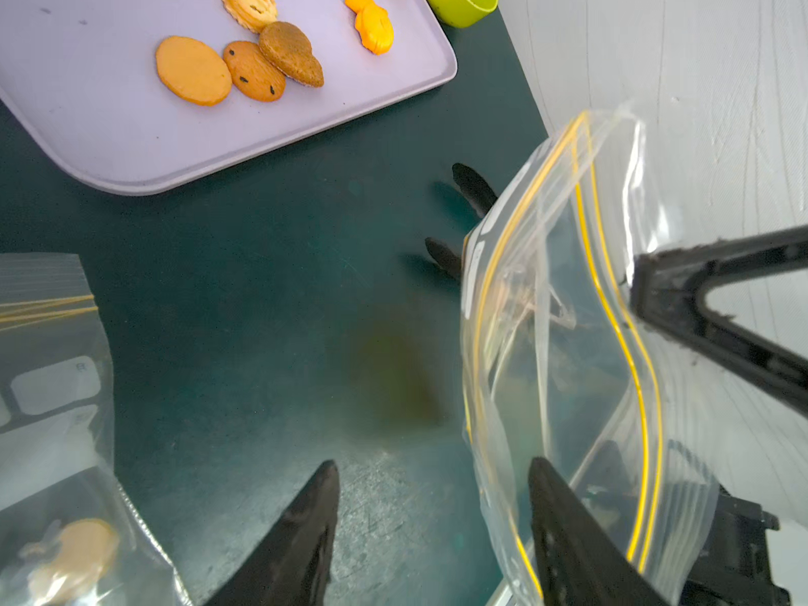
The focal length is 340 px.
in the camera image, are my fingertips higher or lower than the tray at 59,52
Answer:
lower
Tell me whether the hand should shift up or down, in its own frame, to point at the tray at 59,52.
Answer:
up
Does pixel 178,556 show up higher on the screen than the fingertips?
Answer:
no
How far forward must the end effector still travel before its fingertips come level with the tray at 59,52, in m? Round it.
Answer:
0.16
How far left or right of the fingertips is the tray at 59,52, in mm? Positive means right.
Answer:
-204
